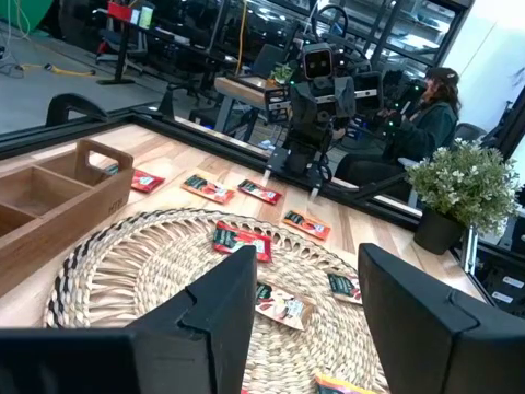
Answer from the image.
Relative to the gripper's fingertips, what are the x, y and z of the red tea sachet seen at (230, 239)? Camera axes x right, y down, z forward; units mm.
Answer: (-70, 30, 340)
